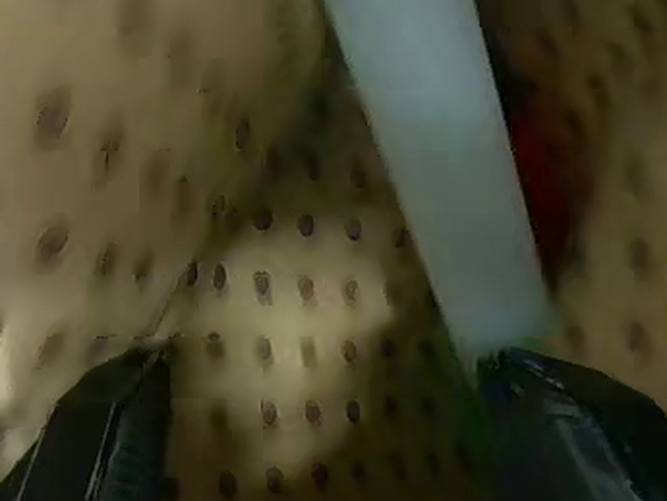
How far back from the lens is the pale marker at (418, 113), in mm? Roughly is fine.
101
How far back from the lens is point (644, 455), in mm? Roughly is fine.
73
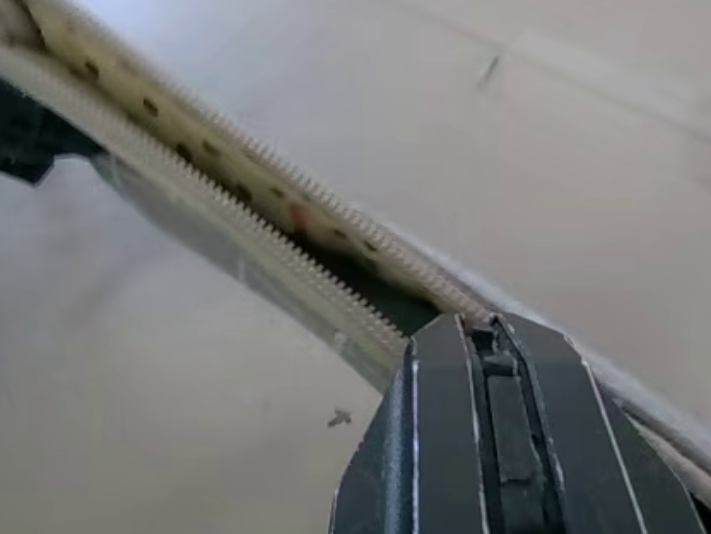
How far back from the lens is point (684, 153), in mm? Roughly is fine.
292
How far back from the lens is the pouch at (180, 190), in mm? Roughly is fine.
117
